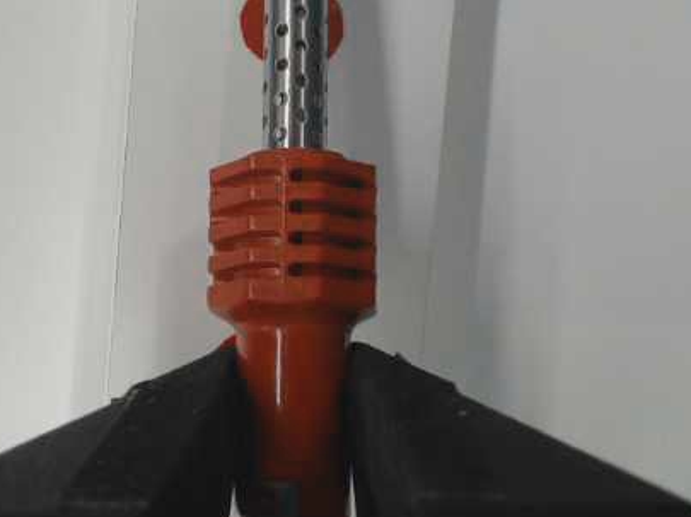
(1) Please report the distance between the lens and pixel (570, 28). Answer in centimeters.
Solution: 21.0 centimeters
(2) Please report the distance between the lens and pixel (91, 280). Answer in centimeters.
Solution: 19.9 centimeters
(3) Please report the distance between the lens and pixel (169, 209). Answer in centimeters.
Solution: 19.1 centimeters
(4) Please report the distance between the lens and pixel (441, 67). Answer in centimeters.
Solution: 19.3 centimeters
